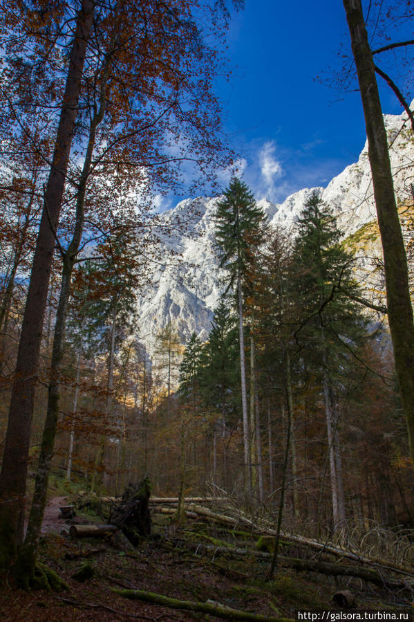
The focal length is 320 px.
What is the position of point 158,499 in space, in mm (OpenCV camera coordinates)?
(-1778, 6936, 11594)

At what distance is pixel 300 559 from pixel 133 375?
15288mm

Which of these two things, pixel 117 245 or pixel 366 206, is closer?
pixel 366 206

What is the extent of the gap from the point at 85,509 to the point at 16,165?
1047 cm

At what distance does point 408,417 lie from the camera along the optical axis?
253 centimetres

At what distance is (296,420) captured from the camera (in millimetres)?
16078

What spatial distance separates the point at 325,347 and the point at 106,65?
12857mm

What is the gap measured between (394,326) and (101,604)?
4.50 meters

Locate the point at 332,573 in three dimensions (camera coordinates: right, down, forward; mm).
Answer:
(2248, 4707, 5668)

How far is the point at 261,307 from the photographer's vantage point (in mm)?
15766

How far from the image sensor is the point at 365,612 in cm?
430

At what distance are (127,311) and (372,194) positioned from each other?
1560 cm

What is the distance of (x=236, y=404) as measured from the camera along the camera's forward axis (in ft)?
75.2

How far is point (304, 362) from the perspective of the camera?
15.6 m

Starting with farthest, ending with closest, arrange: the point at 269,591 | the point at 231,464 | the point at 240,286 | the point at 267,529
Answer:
the point at 231,464 → the point at 240,286 → the point at 267,529 → the point at 269,591

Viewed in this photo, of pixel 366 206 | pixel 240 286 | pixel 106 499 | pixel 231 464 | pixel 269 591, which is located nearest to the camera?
pixel 366 206

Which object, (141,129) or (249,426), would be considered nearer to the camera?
(141,129)

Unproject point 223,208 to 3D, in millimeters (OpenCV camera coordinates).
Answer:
(924, -5696, 17562)

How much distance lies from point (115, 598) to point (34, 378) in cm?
300

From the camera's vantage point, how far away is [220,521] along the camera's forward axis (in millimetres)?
8688

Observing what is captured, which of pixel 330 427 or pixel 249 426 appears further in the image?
pixel 249 426

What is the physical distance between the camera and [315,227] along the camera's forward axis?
17.0 meters

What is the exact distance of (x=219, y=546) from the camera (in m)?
6.70
